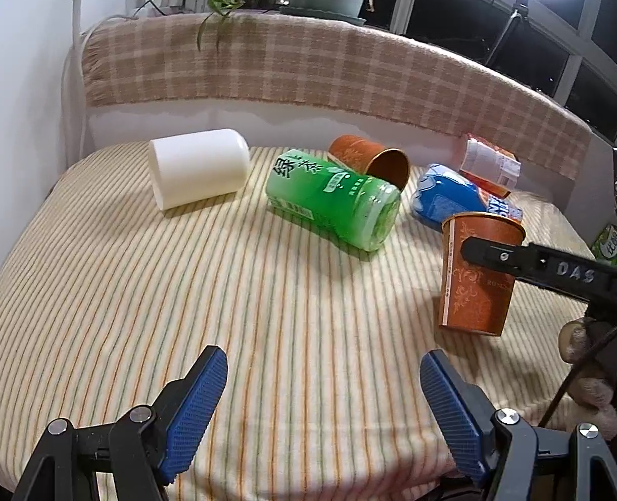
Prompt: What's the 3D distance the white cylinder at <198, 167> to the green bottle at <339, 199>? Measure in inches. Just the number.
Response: 5.4

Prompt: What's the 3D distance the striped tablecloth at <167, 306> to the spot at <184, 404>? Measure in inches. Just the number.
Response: 6.2

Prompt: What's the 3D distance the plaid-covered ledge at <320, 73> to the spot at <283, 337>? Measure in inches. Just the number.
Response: 14.2

